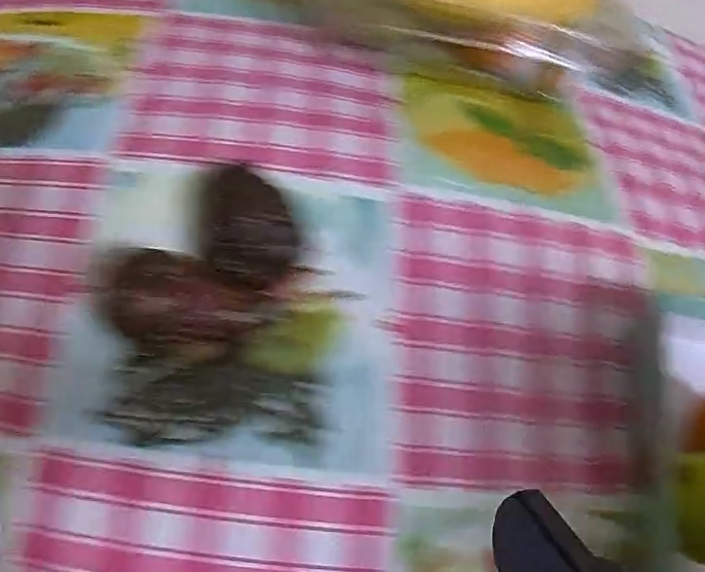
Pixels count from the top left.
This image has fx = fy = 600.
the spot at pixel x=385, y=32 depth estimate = 29.1 cm.
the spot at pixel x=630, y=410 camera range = 23.1 cm.
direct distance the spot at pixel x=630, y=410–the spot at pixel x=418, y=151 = 14.7 cm.
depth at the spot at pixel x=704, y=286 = 26.8 cm.
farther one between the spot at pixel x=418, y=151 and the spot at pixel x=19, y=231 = The spot at pixel x=418, y=151.
